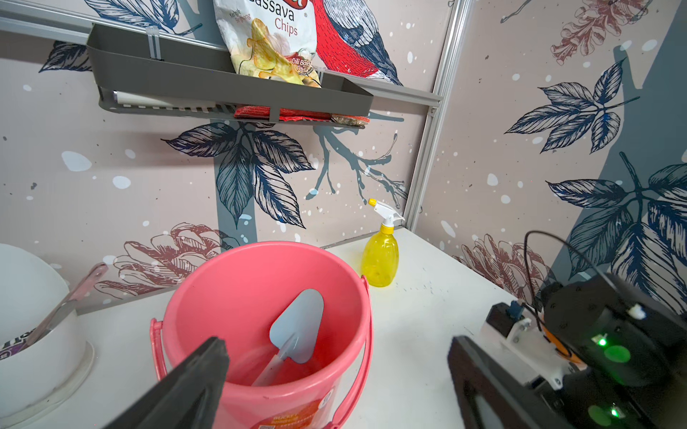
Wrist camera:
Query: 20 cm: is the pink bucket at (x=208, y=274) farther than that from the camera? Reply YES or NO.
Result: YES.
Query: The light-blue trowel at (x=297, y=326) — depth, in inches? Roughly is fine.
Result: 14 in.
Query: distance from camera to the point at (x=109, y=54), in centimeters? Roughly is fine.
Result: 24 cm.
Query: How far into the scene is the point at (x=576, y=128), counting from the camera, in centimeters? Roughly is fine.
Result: 54 cm.
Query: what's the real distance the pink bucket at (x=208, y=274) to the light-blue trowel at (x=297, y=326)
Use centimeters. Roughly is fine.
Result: 14 cm.
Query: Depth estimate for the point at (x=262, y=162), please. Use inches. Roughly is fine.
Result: 23 in.
